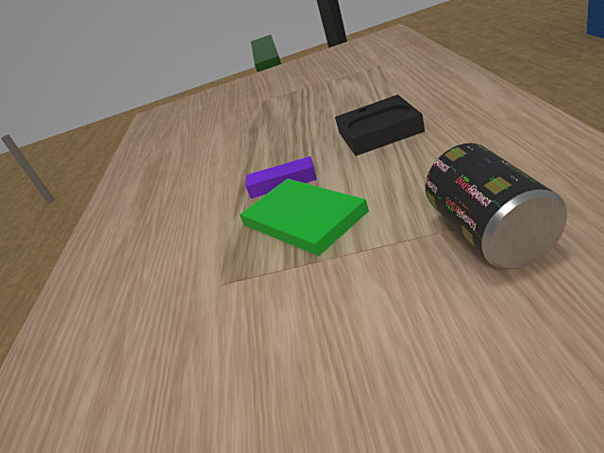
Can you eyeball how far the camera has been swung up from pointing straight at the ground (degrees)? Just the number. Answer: 57
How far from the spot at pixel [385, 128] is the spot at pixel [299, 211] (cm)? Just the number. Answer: 18.9
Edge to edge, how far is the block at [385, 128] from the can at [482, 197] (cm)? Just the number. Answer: 18.6
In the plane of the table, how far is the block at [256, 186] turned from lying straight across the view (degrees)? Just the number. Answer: 3
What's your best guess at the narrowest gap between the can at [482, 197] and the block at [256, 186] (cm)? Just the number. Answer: 18.7
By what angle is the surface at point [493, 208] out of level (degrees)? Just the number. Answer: 37
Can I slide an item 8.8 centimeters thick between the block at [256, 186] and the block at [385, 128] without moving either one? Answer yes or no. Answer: No.
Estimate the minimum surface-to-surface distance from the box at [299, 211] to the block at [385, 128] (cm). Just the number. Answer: 9.8
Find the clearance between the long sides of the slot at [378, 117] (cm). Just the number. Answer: 4.7
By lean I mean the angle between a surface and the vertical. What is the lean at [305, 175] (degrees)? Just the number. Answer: 1
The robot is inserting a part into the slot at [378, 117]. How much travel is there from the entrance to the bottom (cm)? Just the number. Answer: 0.6
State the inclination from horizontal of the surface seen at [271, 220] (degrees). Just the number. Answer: 1
